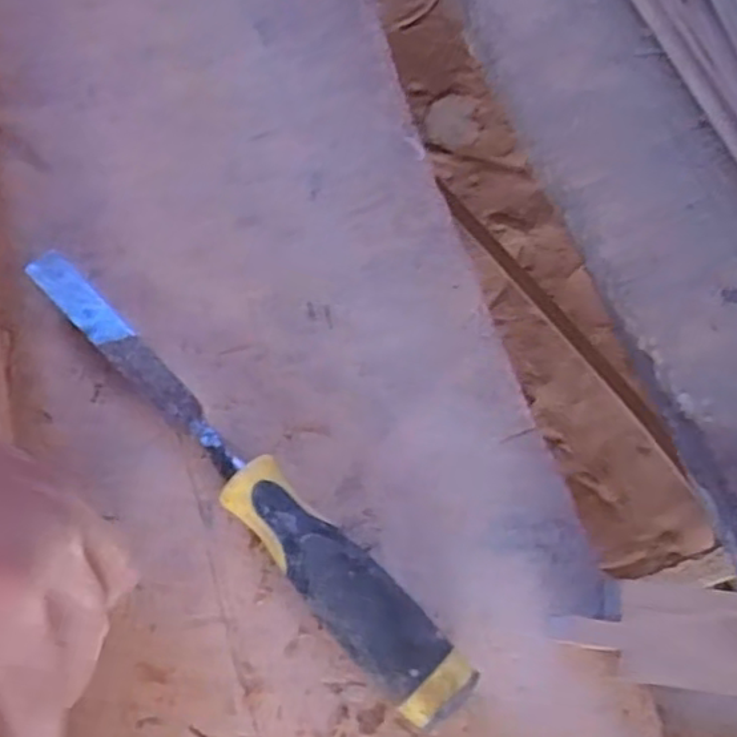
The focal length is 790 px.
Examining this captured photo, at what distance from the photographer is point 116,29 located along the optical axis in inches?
16.83

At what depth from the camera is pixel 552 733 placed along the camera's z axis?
320 millimetres

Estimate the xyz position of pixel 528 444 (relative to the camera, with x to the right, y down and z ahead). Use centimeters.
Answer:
(7.3, 3.5, 36.1)

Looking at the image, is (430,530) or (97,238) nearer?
(430,530)

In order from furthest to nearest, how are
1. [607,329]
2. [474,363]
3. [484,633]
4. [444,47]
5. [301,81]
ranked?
[444,47]
[607,329]
[301,81]
[474,363]
[484,633]

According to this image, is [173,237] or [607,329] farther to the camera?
[607,329]

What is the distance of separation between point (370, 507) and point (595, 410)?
78.2 cm

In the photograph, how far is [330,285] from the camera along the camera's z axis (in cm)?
38.0

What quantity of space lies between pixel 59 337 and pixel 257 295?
94 millimetres

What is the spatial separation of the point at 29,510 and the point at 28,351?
140mm

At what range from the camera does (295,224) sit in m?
0.39

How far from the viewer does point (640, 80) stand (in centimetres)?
42.7

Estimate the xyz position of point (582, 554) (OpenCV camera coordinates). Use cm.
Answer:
(9.2, 8.0, 34.3)

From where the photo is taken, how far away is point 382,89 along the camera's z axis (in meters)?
0.42

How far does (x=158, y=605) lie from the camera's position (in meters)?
0.33

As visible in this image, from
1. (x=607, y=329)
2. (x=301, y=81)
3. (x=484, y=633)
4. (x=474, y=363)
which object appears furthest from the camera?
(x=607, y=329)

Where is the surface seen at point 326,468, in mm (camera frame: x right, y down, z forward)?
(-19, 44, 353)

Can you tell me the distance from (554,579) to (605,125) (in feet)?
0.77

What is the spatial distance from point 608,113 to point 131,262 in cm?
25.8

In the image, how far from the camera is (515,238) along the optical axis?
1.17 metres

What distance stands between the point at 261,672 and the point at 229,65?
30.3 cm

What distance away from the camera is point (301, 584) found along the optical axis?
1.025ft

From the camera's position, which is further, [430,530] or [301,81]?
[301,81]
